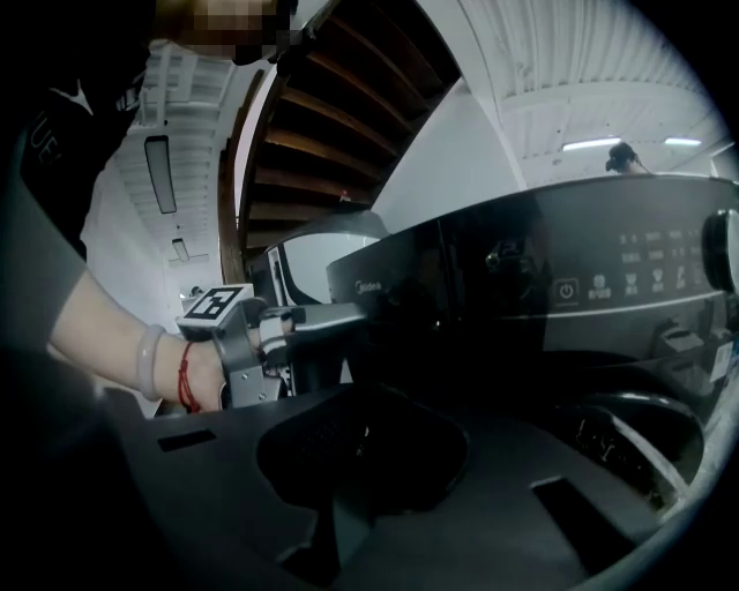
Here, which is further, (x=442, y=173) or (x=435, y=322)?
(x=442, y=173)

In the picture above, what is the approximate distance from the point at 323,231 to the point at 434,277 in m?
0.472

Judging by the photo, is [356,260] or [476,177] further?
[476,177]

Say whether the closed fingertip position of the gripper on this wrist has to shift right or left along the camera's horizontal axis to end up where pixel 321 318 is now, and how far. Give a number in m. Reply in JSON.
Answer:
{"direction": "left", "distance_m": 0.038}

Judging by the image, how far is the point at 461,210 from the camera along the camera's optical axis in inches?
4.95

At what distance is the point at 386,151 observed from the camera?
4.336ft

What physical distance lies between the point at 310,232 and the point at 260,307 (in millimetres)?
462

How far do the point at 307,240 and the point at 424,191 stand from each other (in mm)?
1436

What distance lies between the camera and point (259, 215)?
43.52 inches

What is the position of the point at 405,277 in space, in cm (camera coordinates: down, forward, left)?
(-2.1, 17.3, -3.7)

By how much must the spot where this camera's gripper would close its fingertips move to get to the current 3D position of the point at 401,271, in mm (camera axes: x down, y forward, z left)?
(-80, 69, -39)

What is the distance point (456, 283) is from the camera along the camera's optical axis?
0.455 ft

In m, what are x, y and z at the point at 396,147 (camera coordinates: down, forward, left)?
(-1.501, 1.395, -0.266)

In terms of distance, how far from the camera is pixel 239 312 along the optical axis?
130 mm

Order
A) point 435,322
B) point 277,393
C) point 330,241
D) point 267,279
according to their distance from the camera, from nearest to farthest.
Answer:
point 277,393 → point 435,322 → point 330,241 → point 267,279

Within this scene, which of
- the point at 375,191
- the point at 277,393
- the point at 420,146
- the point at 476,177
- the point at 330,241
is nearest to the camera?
the point at 277,393

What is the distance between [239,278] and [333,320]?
4.850ft

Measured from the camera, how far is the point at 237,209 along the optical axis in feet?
3.884

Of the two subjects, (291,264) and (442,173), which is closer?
(291,264)

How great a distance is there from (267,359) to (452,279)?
176 millimetres

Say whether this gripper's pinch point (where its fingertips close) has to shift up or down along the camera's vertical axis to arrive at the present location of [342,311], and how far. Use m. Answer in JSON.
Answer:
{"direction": "up", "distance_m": 0.040}

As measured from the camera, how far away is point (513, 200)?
0.096 metres

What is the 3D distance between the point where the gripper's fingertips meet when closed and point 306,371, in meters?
0.079

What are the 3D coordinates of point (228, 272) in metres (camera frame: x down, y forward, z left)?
(-0.202, 1.156, 1.131)

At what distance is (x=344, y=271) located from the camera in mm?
245

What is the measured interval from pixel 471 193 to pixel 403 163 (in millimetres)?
731

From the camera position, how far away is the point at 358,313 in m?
0.177
